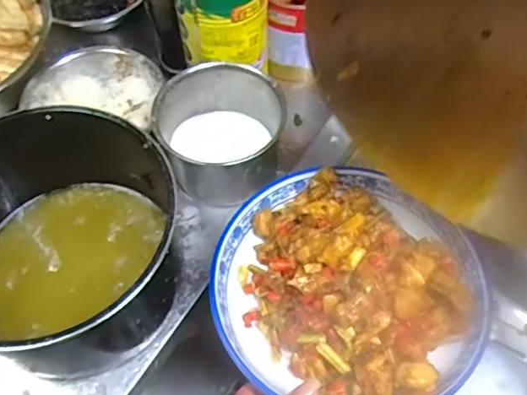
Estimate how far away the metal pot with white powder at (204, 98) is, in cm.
59.0
